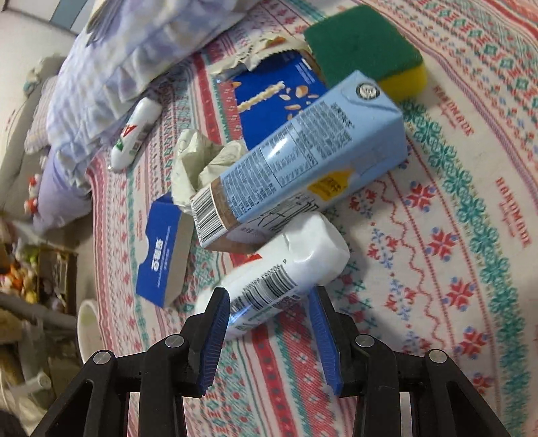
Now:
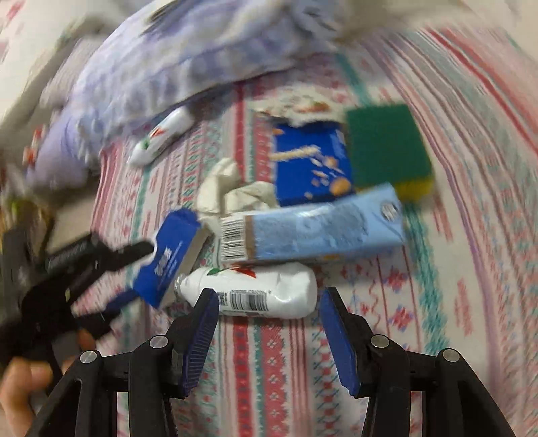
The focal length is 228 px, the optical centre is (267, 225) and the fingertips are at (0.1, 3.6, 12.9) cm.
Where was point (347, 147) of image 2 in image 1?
[316, 70]
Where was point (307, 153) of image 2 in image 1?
[272, 91]
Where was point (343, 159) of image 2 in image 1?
[314, 83]
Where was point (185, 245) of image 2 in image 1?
[173, 229]
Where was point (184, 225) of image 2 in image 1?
[167, 208]
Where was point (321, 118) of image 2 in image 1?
[277, 50]
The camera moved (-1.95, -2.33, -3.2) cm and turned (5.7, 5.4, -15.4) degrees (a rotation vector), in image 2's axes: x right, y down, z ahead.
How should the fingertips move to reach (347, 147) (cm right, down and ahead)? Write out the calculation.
Match in image 1: (316, 70)
Lens distortion: too large to triangulate
Depth by eye ≈ 16.9 cm
Right of the camera ≈ 6.5 cm
Down from the camera ≈ -6.3 cm
Offset = (right, down, depth) - fingertips = (6.5, -6.3, 16.9) - (0.1, 3.6, 12.9) = (6.4, -9.9, 4.0) cm
Between the fingers? no
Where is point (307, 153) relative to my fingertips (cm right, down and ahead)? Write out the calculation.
Match in image 1: (272, 91)
Lens distortion: too large to triangulate
Depth by eye ≈ 18.0 cm
Right of the camera ≈ 3.4 cm
Down from the camera ≈ -5.9 cm
Offset = (right, down, depth) - fingertips = (3.4, -5.9, 18.0) - (0.1, 3.6, 12.9) = (3.3, -9.5, 5.1) cm
Between the fingers? no
